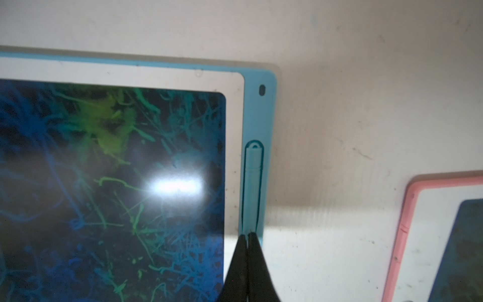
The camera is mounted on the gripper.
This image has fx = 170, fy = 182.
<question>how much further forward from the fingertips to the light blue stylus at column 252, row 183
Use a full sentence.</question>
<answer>Along where the gripper points, the separation between its tips and the light blue stylus at column 252, row 183 is 17 mm.</answer>
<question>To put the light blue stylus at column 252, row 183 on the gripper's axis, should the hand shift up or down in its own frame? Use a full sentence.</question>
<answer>To aim directly at the light blue stylus at column 252, row 183, the end effector must shift, in its own frame, up.</answer>
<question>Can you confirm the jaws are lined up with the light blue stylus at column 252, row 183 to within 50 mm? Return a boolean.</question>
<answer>true</answer>
